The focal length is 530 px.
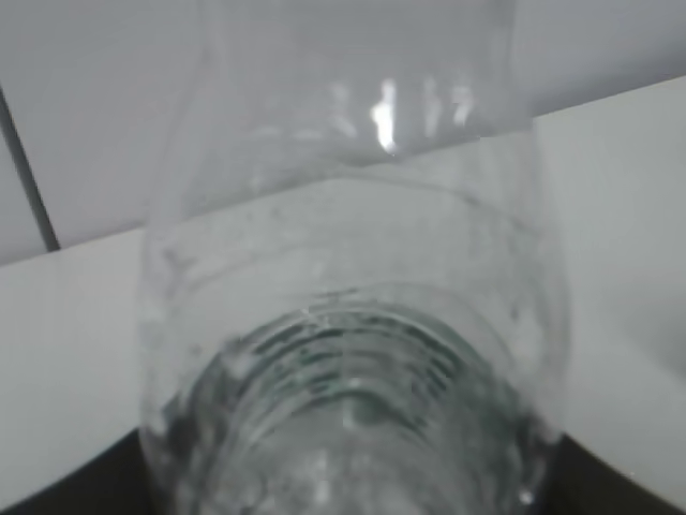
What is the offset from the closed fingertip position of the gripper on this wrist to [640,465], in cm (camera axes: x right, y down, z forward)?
(11.2, 5.5, 8.4)

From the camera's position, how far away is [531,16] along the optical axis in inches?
18.76

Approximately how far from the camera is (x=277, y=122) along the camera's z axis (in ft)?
1.31

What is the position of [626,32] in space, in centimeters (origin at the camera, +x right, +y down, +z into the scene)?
(28.9, -21.1, 54.1)

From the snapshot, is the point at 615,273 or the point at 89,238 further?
the point at 89,238

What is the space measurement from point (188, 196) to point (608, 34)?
1.465ft

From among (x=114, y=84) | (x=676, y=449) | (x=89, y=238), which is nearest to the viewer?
(x=676, y=449)

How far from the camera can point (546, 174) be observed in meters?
0.42

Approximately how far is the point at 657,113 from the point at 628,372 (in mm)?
377

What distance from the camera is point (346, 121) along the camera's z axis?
1.388 ft

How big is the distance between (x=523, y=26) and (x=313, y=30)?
0.686 ft

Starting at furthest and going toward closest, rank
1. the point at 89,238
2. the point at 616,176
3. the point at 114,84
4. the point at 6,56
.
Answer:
the point at 616,176 > the point at 89,238 > the point at 114,84 > the point at 6,56

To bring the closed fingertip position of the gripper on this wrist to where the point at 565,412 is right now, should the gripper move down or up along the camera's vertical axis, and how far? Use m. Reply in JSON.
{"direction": "down", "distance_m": 0.042}

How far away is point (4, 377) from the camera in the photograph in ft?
0.87

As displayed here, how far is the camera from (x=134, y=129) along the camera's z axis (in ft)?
1.17

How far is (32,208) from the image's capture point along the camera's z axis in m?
0.35

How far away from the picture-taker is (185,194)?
351 mm

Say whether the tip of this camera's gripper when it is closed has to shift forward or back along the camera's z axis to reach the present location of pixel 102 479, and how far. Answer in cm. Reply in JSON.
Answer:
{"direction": "back", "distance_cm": 4.9}

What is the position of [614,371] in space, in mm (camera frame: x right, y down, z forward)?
(125, 61, 245)

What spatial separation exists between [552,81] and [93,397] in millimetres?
486

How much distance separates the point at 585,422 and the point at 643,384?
0.124ft

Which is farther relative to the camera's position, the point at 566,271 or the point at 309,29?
the point at 309,29

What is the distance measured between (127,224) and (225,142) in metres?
0.09

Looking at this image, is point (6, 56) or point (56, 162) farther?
point (56, 162)

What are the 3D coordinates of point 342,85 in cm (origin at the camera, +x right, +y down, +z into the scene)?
(0.0, -12.2, 41.6)

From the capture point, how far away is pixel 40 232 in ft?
1.18

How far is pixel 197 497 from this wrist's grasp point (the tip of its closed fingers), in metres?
0.04
